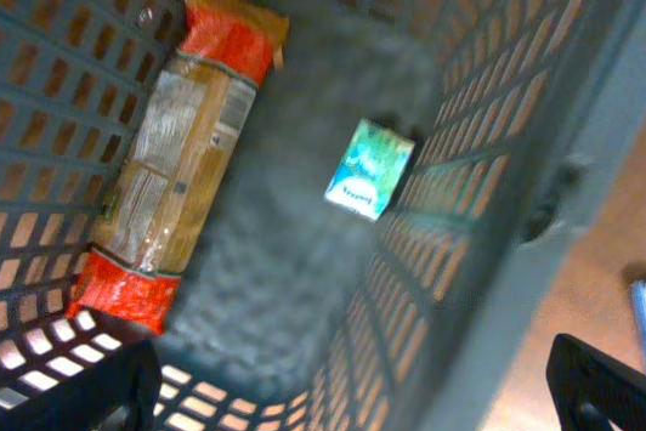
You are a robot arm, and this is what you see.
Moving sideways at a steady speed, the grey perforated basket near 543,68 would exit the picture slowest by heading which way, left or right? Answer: Left.
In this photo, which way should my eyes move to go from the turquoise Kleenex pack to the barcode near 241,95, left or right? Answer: Left.
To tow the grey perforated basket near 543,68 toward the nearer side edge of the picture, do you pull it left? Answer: No.
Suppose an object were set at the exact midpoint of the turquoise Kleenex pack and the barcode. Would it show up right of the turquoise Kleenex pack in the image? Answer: No.
